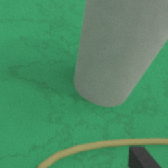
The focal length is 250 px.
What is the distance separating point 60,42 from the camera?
287 mm

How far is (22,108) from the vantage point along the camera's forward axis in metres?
0.20

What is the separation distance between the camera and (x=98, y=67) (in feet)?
0.65

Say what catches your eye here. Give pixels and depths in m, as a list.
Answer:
- cup [127,22]: 0.165 m

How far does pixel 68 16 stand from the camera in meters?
0.34
